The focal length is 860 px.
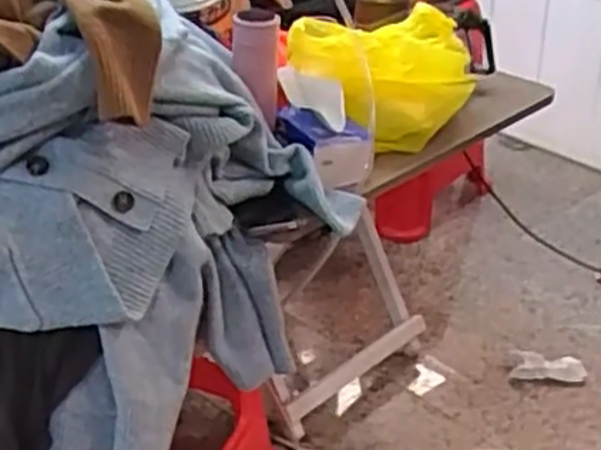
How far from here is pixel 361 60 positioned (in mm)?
1079

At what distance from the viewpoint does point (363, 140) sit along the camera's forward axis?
1.049 m

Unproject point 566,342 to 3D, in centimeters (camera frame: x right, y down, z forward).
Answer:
(47.4, 21.0, 155.8)

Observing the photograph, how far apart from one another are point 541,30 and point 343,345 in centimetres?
91.7

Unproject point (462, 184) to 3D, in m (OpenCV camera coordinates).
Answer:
(0.362, -0.091, 1.947)

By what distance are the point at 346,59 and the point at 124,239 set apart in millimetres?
393

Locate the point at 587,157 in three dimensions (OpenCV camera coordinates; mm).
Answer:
(692, -164, 2108)

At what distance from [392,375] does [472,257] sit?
15.13 inches

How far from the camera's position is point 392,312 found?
1.613 meters

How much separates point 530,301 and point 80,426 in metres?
1.044

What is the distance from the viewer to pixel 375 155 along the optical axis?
1.125m

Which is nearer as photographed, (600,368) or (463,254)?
(600,368)

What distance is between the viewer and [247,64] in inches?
42.00

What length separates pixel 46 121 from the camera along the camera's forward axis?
2.616 feet

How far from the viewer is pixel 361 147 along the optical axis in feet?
3.477

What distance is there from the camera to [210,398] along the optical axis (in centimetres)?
142.2

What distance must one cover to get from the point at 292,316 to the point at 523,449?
489mm

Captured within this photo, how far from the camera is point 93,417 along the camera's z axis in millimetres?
893

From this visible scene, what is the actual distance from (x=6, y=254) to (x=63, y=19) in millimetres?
228

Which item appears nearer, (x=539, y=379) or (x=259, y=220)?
(x=259, y=220)

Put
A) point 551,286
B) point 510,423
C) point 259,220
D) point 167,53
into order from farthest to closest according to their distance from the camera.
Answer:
point 551,286 > point 510,423 > point 259,220 > point 167,53

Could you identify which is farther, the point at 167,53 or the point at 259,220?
the point at 259,220

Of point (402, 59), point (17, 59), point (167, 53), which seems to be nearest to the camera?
point (17, 59)
